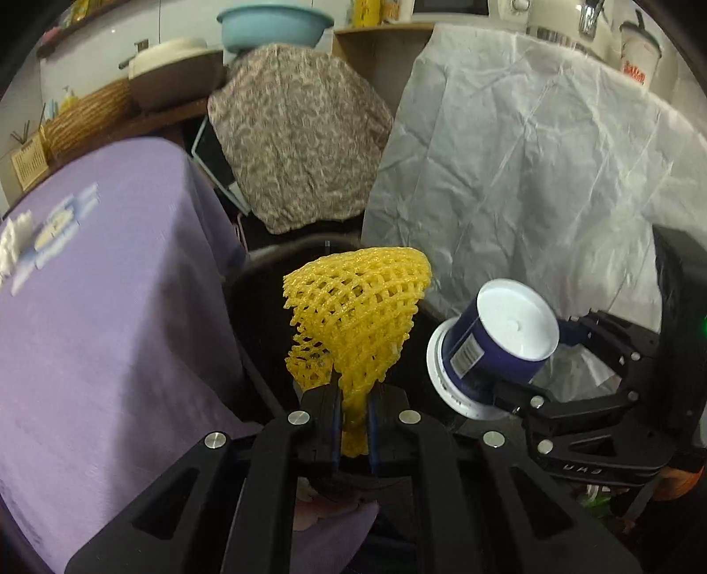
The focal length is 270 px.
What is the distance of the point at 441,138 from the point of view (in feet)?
1.449

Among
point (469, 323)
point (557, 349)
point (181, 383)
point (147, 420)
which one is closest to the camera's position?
point (147, 420)

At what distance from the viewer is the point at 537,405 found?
0.336 feet

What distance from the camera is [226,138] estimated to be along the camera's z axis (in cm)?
52.5

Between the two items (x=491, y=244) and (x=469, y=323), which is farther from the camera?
(x=491, y=244)

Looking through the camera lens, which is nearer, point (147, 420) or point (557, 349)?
point (147, 420)

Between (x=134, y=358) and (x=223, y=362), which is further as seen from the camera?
(x=223, y=362)

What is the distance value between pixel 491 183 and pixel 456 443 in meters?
0.457

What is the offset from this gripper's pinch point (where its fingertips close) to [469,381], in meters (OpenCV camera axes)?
(0.071, 0.017, 0.020)

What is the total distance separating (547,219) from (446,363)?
0.313 m

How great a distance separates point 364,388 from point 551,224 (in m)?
0.384

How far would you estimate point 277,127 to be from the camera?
0.559 m

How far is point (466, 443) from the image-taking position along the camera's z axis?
69mm

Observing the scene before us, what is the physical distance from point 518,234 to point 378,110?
610 mm

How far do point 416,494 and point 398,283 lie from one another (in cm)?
8.3

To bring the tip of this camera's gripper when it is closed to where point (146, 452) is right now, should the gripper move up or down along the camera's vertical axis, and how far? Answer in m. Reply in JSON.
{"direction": "down", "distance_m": 0.022}

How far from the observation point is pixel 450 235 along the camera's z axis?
0.531m

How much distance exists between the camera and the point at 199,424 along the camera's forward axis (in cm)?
10.1

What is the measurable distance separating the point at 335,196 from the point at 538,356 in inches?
28.93

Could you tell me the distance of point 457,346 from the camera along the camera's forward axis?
6.31 inches

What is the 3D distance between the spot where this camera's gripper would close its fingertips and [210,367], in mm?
95

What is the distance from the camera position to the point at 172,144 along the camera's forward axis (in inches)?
8.29

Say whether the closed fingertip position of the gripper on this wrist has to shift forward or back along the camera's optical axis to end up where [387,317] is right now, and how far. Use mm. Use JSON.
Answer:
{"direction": "back", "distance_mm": 26}

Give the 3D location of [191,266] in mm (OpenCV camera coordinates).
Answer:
(-93, -18, 135)

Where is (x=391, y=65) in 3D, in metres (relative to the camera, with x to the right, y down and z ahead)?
(0.141, -0.884, 0.743)

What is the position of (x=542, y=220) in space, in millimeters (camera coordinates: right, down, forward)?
(284, -116, 326)

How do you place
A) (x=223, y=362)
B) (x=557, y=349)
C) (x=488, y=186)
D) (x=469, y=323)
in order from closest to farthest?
1. (x=469, y=323)
2. (x=223, y=362)
3. (x=557, y=349)
4. (x=488, y=186)
